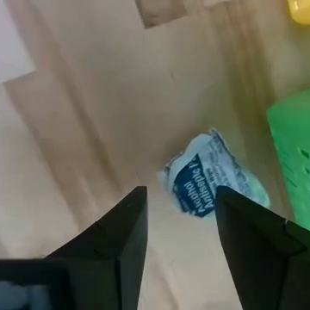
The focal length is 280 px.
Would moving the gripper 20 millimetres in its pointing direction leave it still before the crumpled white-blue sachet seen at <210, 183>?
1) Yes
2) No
2
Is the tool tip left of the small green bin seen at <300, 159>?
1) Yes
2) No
1
